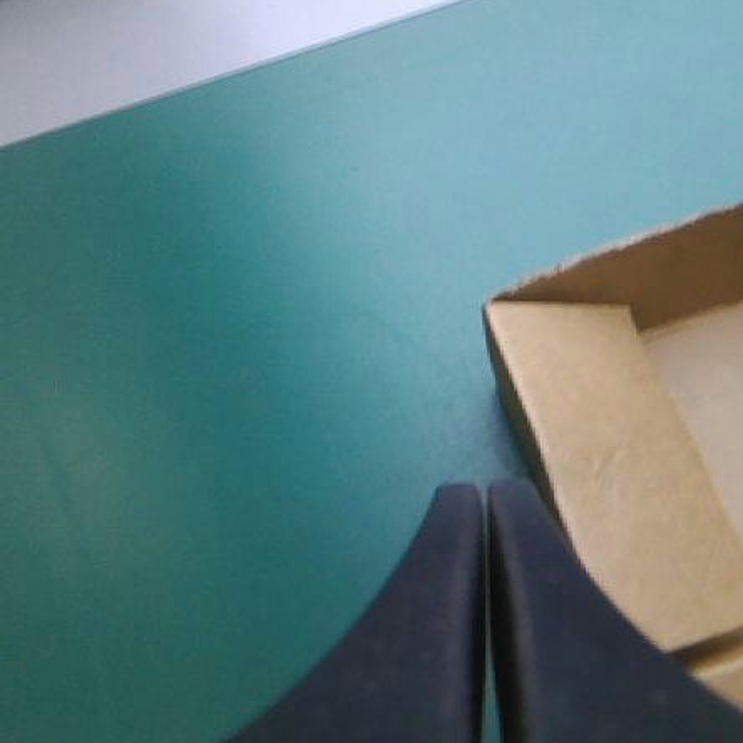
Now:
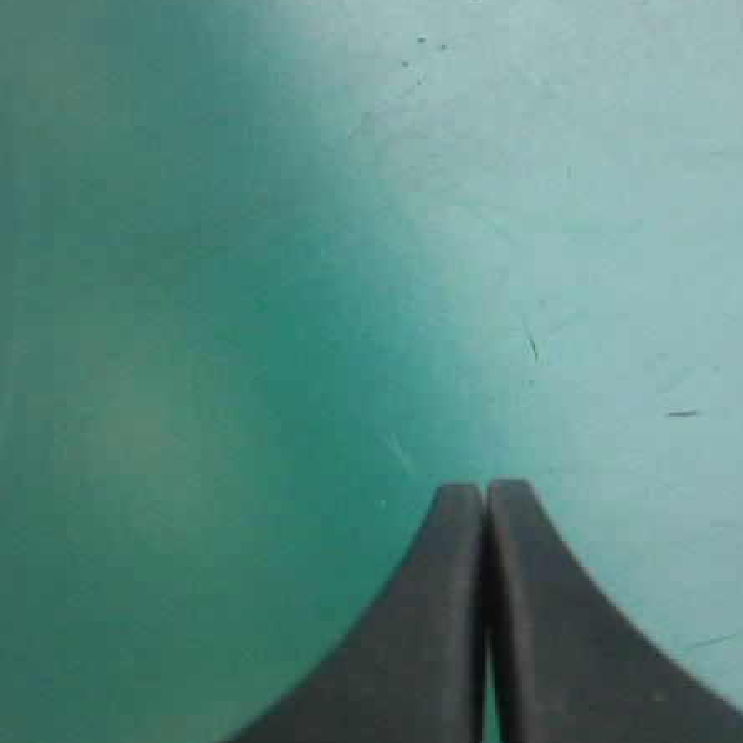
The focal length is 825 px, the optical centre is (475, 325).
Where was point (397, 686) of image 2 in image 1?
on the gripper
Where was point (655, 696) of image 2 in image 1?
on the gripper
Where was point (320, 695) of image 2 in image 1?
on the gripper
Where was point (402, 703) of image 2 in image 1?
on the gripper
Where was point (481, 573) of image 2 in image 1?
on the gripper
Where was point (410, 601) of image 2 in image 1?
on the gripper
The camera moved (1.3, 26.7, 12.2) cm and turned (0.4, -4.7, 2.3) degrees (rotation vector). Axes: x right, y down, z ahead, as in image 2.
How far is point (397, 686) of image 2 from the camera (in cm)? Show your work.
Same point in image 1: it moves with the camera, so can't triangulate
Depth ≈ 6.9 cm
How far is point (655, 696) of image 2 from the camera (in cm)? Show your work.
Same point in image 1: it moves with the camera, so can't triangulate
Depth ≈ 6.7 cm
